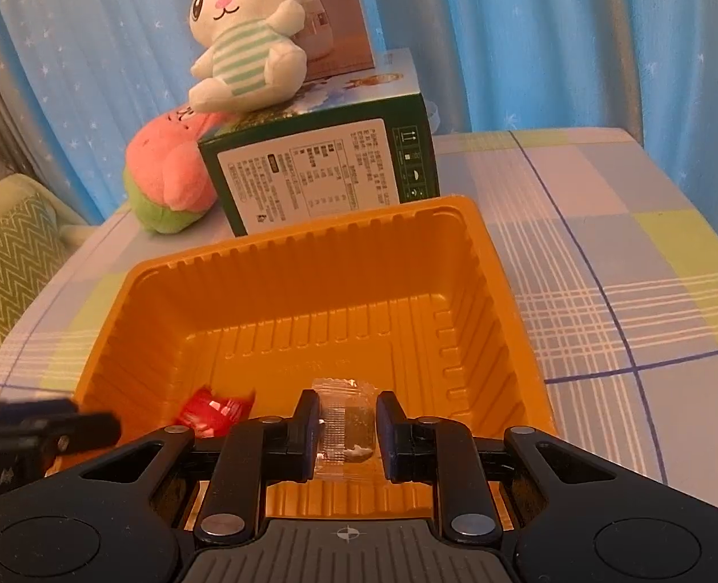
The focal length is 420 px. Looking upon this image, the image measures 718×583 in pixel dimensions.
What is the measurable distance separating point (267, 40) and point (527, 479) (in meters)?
0.372

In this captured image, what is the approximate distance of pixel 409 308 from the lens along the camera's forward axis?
1.009ft

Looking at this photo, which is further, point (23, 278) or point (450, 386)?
point (23, 278)

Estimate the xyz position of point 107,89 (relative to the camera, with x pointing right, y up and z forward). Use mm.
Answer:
(-626, 511, 846)

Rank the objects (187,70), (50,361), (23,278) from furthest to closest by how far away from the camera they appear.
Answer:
(23,278)
(187,70)
(50,361)

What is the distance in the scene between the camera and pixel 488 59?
1.861 feet

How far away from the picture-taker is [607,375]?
233 millimetres

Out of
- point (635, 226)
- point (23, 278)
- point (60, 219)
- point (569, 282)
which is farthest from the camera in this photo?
point (60, 219)

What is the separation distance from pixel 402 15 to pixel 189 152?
1.077 feet

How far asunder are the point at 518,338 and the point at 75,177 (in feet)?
4.632

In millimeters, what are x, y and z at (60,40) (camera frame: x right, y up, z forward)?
(-776, 667, 767)

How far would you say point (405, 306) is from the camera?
31.0 centimetres

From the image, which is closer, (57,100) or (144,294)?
(144,294)

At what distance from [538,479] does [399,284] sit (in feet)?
0.804

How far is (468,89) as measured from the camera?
57.7 cm

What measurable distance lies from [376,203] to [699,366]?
0.967 ft

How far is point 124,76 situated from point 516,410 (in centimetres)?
103.2

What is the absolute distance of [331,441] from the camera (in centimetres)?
12.0

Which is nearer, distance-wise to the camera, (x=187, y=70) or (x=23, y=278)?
(x=187, y=70)

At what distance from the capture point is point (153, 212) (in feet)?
1.495

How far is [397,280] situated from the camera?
1.007 feet

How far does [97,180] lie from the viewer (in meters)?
1.106

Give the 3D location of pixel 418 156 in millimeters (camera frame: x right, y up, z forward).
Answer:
(51, 113, 344)
